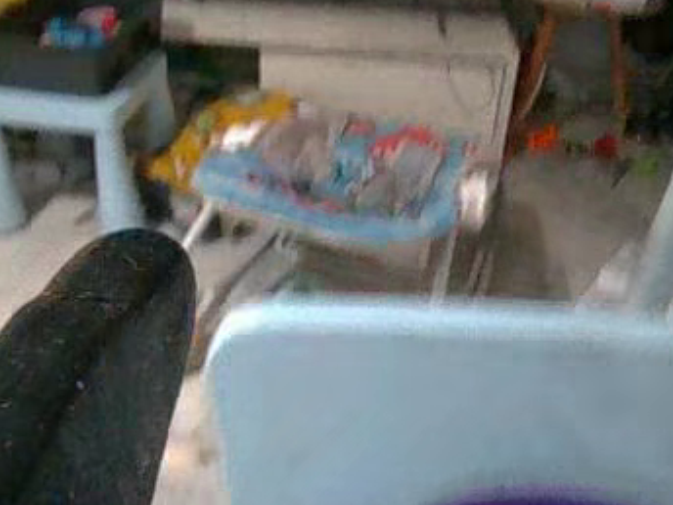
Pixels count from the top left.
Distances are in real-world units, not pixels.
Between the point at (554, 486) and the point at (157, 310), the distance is 413 mm.
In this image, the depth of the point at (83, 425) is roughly 69 mm.
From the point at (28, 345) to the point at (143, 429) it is 16 mm.
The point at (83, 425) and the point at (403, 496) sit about 413 mm from each other.
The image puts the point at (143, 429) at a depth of 82 mm.
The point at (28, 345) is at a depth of 72 mm.
